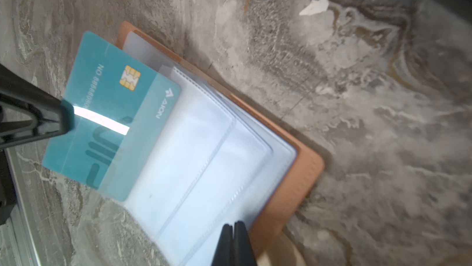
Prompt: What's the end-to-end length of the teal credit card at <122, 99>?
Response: It measures roughly 83 mm.

